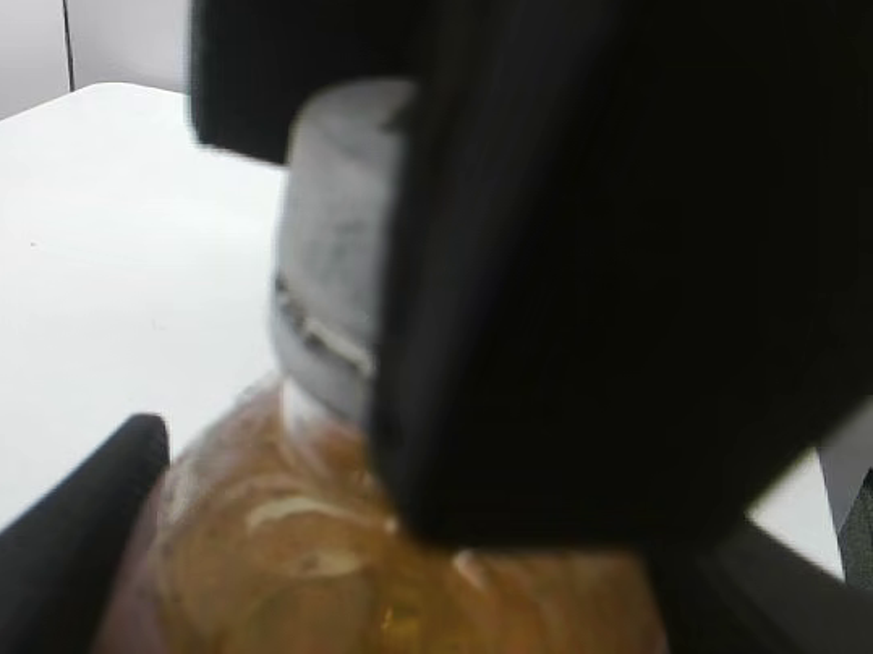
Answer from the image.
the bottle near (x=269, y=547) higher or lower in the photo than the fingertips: Lower.
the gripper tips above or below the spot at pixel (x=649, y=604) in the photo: Above.
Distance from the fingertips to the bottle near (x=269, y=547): 5 cm.
